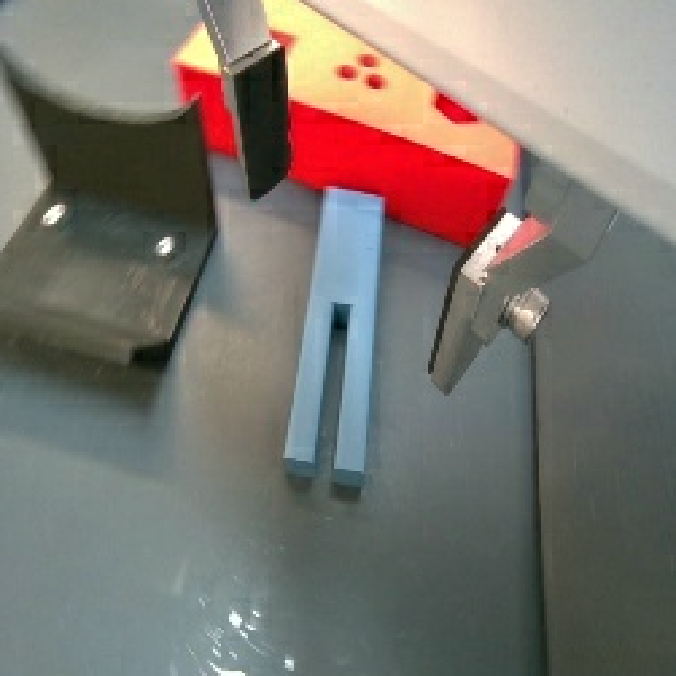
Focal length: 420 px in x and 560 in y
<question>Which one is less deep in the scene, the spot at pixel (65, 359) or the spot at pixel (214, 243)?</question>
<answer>the spot at pixel (65, 359)</answer>
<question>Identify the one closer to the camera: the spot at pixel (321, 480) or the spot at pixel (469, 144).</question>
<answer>the spot at pixel (321, 480)</answer>
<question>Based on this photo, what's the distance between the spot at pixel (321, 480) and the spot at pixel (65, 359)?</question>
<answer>15.2 cm</answer>
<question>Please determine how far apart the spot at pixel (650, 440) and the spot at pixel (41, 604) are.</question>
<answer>27.2 cm</answer>
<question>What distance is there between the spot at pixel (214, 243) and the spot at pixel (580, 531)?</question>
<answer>23.8 cm</answer>
